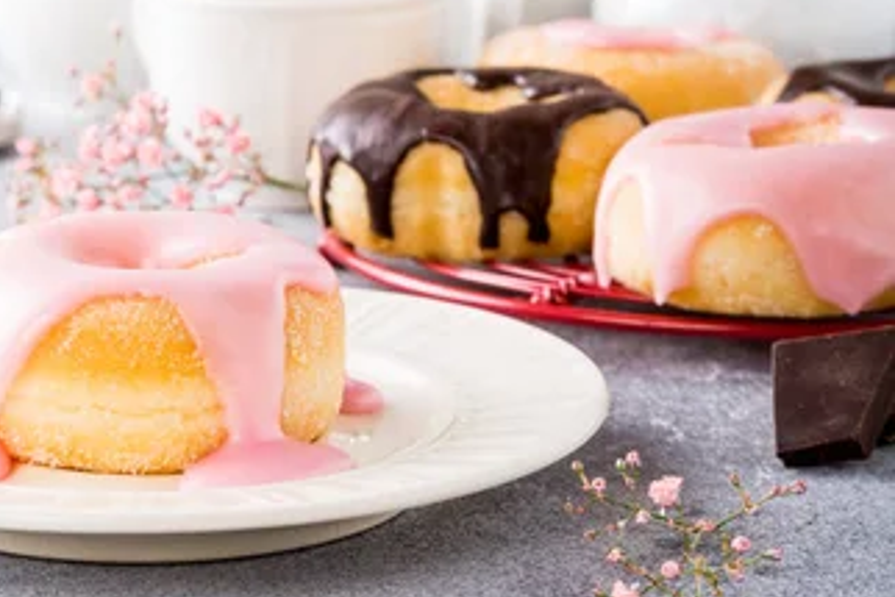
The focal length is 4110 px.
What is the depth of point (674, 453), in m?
1.065
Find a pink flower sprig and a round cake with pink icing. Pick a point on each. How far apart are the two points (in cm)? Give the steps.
Pink flower sprig: at (134, 159), depth ≈ 127.1 cm
Round cake with pink icing: at (145, 351), depth ≈ 99.7 cm
Difference across the image ≈ 3.4 cm
Depth difference = 127.1 − 99.7 = 27.4 cm
Distance = √(difference across the image² + depth difference²) = √(3.4² + 27.4²) = 27.6 cm
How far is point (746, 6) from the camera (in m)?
1.377
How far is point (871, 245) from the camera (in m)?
1.125
